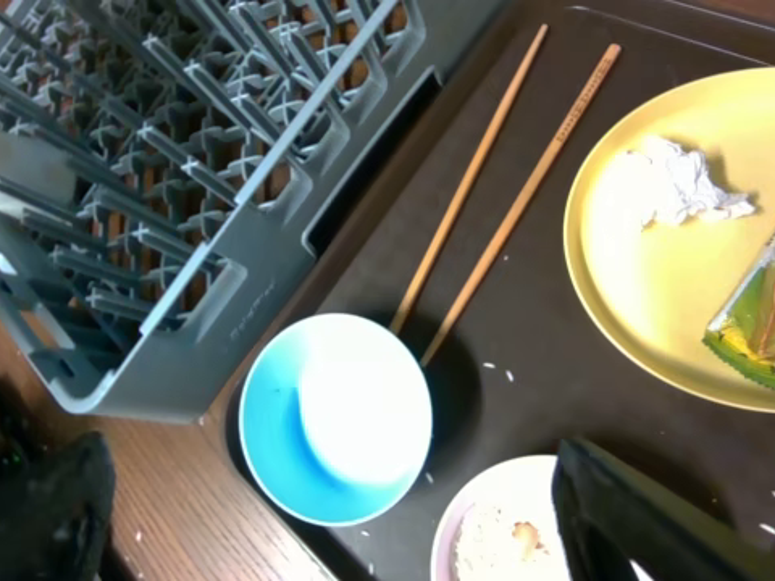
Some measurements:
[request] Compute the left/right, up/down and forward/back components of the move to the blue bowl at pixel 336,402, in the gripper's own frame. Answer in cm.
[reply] right: 0.6 cm; down: 14.1 cm; forward: 21.1 cm
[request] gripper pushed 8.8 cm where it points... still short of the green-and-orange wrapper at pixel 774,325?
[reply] yep
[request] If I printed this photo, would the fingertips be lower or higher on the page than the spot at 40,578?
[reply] higher
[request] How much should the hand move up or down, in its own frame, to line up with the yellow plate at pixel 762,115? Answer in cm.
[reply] up: 4.0 cm
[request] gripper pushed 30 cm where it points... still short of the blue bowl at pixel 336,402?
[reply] nope
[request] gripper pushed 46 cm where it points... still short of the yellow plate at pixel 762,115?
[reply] nope
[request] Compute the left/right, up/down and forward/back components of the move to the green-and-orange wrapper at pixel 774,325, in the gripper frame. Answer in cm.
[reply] right: 22.1 cm; down: 5.2 cm; forward: 15.6 cm
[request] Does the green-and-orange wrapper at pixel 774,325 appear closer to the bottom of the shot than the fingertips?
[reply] nope
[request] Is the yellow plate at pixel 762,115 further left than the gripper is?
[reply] nope
